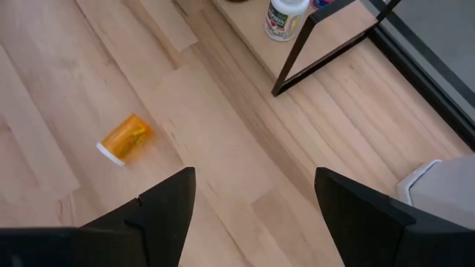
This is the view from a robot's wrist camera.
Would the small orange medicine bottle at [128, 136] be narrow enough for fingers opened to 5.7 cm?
yes
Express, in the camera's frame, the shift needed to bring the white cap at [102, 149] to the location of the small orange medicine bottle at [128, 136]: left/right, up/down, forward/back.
2.6 cm right, 1.7 cm up and 1.7 cm forward
